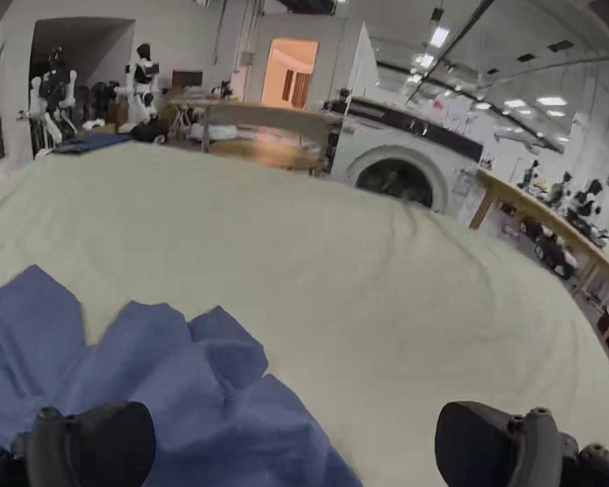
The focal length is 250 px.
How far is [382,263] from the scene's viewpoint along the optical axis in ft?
1.16

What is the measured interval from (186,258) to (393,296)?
254 mm

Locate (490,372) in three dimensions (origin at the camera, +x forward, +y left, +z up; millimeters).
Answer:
(208, -213, -135)

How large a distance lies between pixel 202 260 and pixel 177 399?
0.18 meters

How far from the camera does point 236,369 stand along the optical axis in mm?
156

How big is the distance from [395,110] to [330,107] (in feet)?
5.11

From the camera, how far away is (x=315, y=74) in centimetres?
500.7

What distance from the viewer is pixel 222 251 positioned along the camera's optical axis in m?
0.30

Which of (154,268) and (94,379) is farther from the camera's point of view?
(154,268)

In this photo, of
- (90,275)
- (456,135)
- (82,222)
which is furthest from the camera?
(456,135)

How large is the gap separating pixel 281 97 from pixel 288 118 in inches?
220.37

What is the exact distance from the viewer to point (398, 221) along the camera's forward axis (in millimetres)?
519

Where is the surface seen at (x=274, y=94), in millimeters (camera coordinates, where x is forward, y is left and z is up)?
(5651, 692, 3725)

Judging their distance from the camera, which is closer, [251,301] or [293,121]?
[251,301]

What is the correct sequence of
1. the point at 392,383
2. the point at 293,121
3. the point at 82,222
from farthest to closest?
1. the point at 293,121
2. the point at 82,222
3. the point at 392,383

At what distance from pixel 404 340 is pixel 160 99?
472.1 cm

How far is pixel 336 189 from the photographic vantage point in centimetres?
63.8

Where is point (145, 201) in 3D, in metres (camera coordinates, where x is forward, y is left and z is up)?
(0.390, 0.280, 0.084)

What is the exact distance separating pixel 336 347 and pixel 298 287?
0.08 meters

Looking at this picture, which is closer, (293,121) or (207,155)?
(207,155)

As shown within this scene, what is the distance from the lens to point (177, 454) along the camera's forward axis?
9.4cm

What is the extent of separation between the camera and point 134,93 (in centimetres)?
259.2

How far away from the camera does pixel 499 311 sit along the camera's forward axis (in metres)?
0.31
